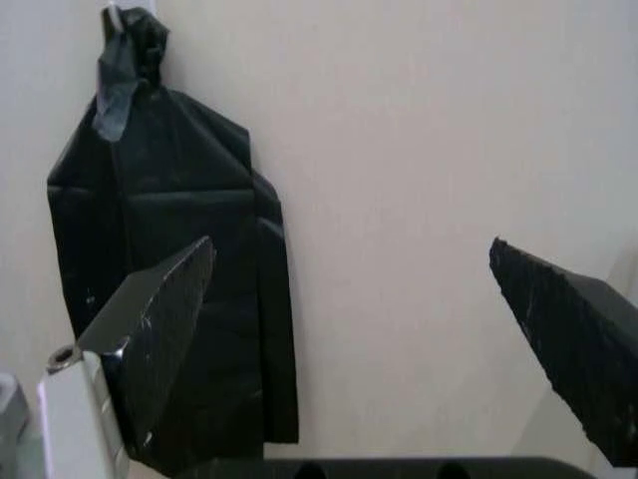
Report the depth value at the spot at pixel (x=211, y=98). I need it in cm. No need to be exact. 38
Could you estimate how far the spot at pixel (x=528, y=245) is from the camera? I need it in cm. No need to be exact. 39
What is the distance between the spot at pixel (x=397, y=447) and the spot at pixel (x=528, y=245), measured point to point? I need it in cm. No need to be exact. 28
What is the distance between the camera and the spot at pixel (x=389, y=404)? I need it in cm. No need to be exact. 46
